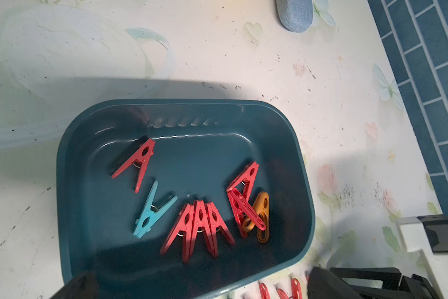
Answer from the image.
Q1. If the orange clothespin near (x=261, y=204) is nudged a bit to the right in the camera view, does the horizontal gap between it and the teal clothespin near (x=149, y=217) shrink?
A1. no

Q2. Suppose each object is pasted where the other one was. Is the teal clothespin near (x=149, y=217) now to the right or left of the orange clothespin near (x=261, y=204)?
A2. right

